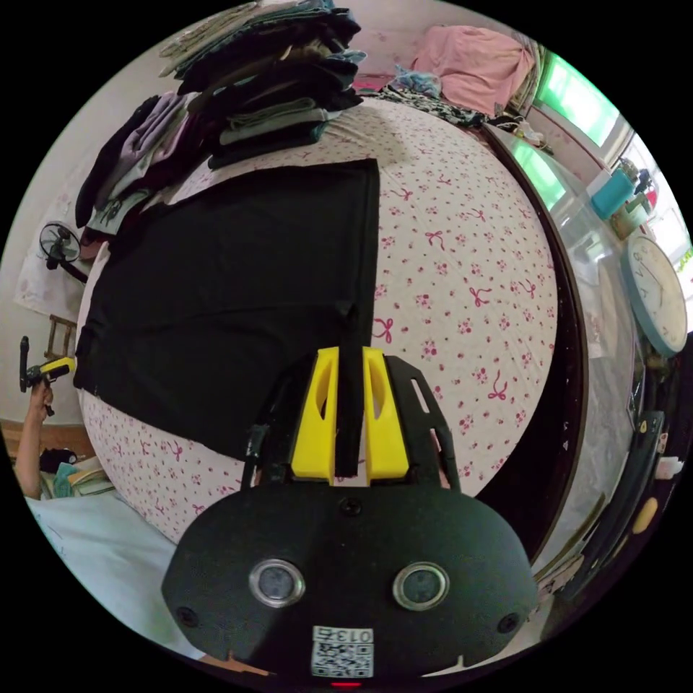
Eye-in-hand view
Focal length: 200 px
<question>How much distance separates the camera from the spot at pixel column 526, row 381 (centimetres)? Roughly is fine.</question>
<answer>17</answer>
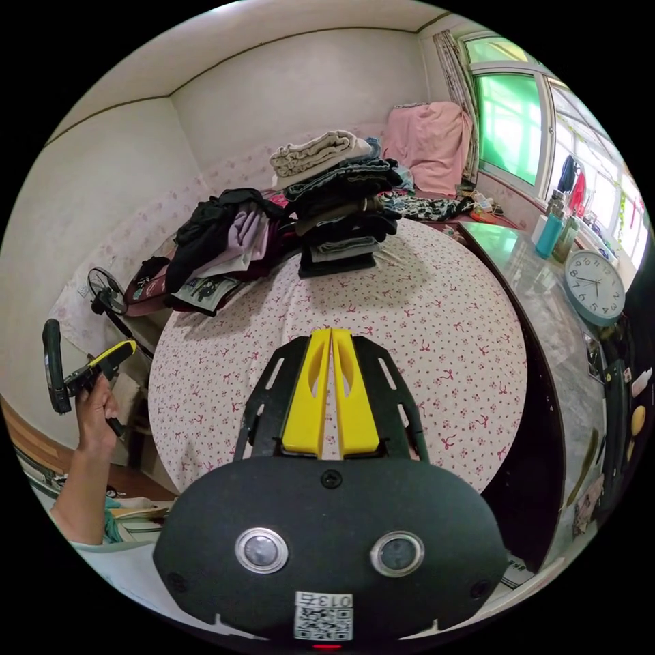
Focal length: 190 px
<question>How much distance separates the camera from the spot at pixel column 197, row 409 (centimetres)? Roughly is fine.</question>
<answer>40</answer>
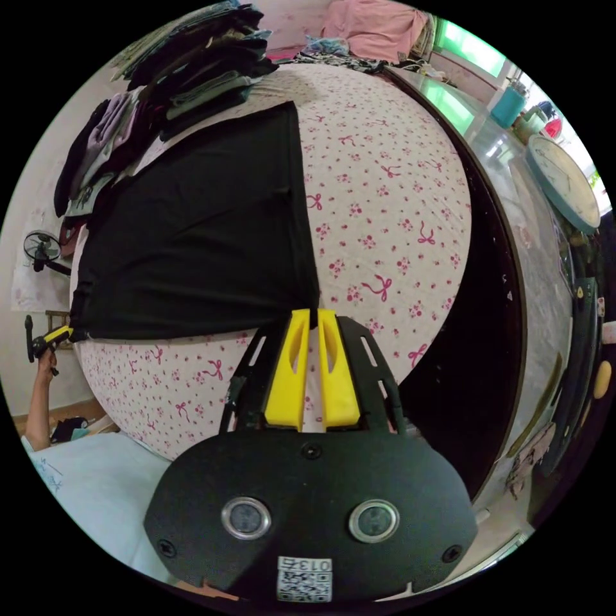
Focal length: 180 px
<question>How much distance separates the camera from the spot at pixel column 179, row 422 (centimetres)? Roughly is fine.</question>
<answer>19</answer>
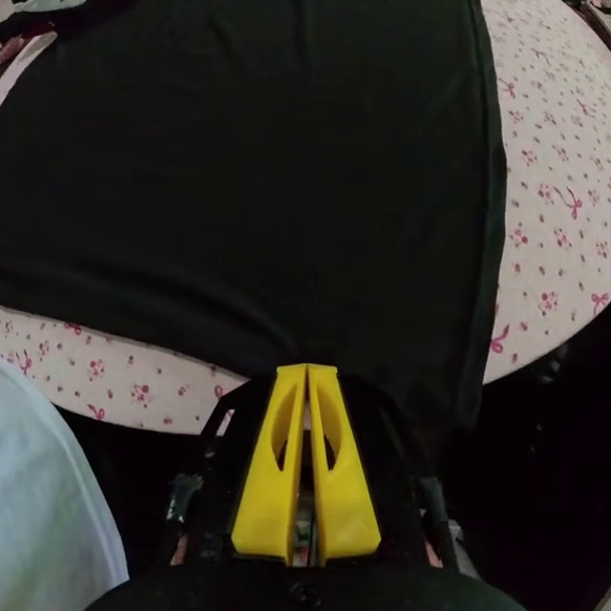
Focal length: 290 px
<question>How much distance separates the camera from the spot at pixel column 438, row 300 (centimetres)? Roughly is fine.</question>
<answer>17</answer>
